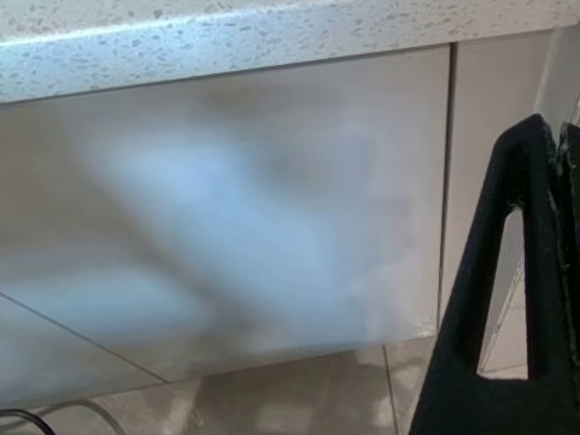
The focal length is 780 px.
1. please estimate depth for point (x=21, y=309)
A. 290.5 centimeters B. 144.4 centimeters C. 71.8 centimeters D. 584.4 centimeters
C.
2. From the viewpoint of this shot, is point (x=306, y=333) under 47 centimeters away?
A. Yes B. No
B.
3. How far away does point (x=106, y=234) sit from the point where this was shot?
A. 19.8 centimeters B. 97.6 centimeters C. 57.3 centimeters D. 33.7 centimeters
C.
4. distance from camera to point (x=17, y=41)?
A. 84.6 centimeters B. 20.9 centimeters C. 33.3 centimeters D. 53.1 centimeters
C.
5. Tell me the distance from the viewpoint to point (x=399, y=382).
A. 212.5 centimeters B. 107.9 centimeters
B.
